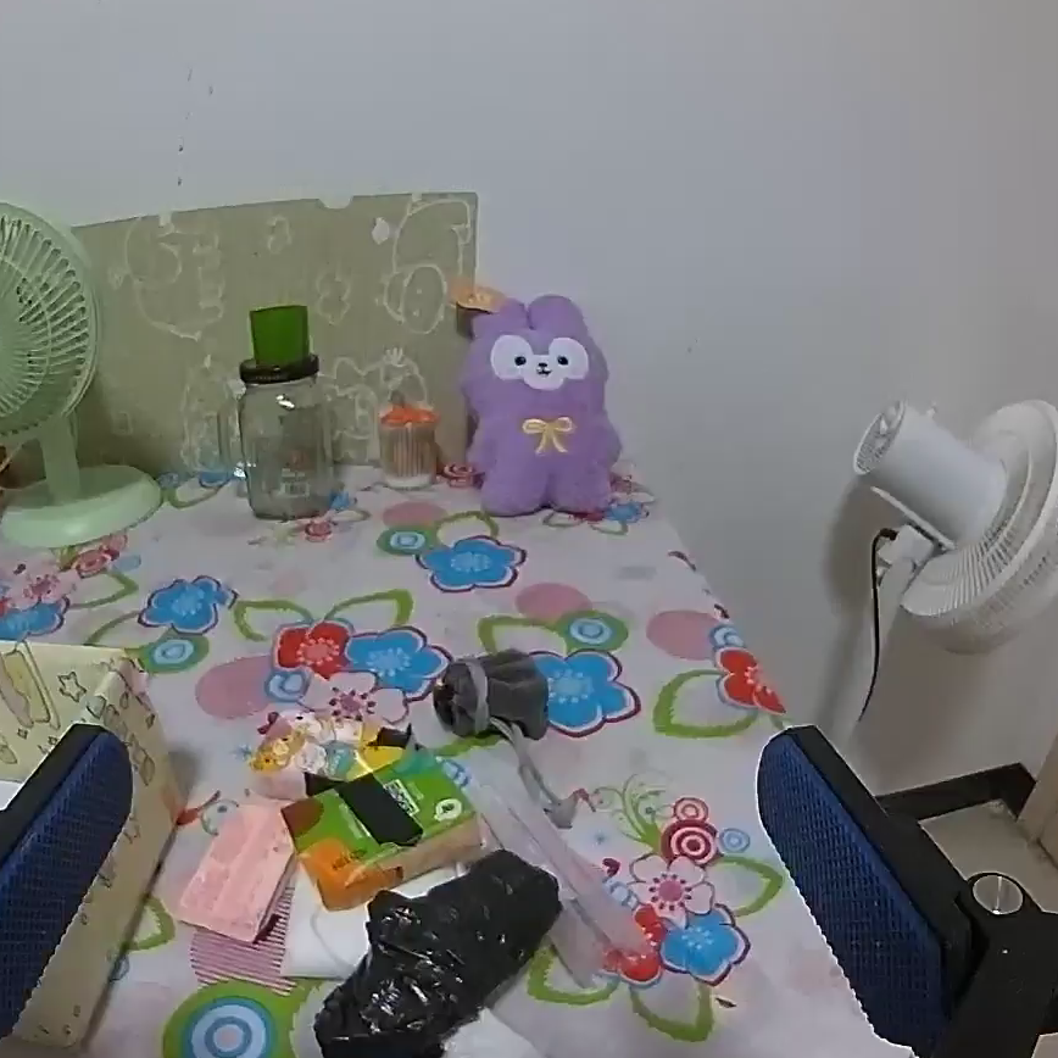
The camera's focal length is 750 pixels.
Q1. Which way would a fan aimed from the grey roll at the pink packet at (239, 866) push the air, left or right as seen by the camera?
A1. left

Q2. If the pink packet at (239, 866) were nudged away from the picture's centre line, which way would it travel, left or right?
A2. left

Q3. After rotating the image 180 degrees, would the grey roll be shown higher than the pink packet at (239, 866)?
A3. no

